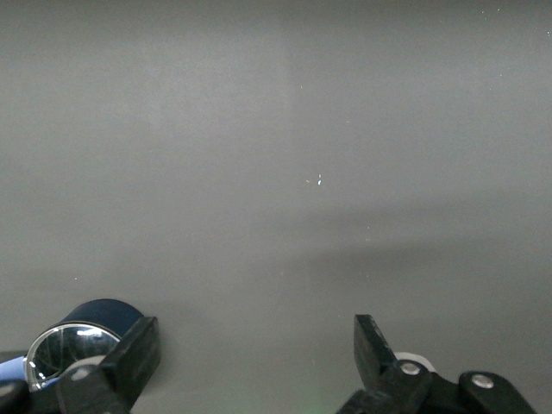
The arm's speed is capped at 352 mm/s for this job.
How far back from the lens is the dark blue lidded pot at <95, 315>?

52.6 cm

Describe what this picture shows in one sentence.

A mostly bare grey surface is seen from above, with black gripper fingers at the bottom corners and a dark blue round object with a clear, shiny-rimmed face at the lower left.

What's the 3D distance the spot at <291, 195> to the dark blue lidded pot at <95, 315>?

36.5 cm

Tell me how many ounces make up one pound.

16 ounces

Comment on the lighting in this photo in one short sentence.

The lighting is dim and soft, with faint shadows.

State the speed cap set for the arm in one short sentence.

The arm's speed is capped at 352 mm/s.

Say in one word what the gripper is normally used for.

Grasping

